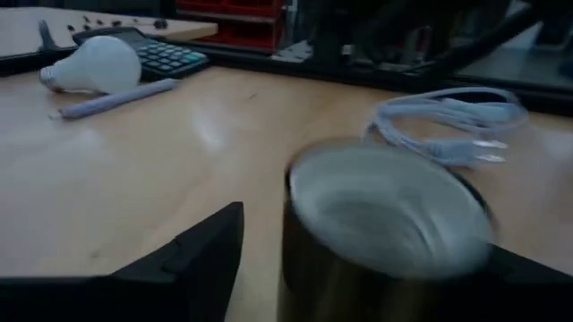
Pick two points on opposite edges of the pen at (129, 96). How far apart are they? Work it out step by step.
Actual size ≈ 14.3 cm
Edge pixels: (55, 117), (179, 82)
Apparent size = √((179 - 55)² + (117 - 82)²) = 129 px
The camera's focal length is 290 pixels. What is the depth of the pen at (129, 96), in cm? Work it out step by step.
Depth = focal length × actual size / apparent size = 290 × 14.3 / 129 = 32.1 cm
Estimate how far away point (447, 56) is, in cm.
36.4
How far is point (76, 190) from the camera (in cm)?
18.0
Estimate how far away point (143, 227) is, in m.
0.16
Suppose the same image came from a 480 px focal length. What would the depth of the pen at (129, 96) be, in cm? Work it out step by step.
Depth = focal length × actual size / apparent size = 480 × 14.3 / 129 = 53.2 cm
